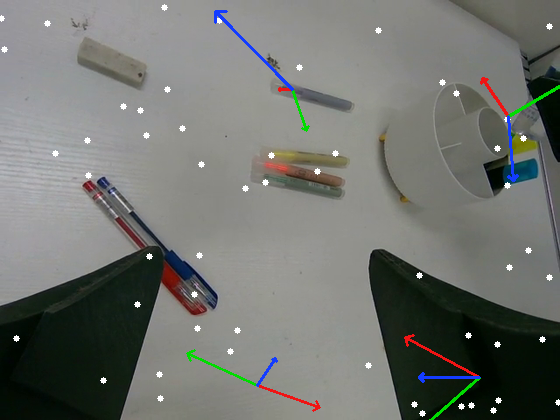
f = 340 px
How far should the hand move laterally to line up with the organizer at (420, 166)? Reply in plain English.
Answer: Measured sideways from the fingers, the position of the organizer at (420, 166) is 6.8 inches right.
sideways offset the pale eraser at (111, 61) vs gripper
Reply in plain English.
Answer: The left/right displacement of the pale eraser at (111, 61) relative to the tool tip is 5.6 inches left.
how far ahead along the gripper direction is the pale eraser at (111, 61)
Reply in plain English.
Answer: The gripper's remaining advance to be level with the pale eraser at (111, 61) is 8.4 inches.
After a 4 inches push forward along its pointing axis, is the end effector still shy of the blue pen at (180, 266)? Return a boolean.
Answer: false
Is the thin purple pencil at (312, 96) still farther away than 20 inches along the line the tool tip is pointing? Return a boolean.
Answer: false
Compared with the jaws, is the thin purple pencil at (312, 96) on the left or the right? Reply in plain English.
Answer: The thin purple pencil at (312, 96) lies to the gripper's right.
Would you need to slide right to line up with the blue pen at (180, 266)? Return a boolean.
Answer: false
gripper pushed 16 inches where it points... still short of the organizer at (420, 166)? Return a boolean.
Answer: false
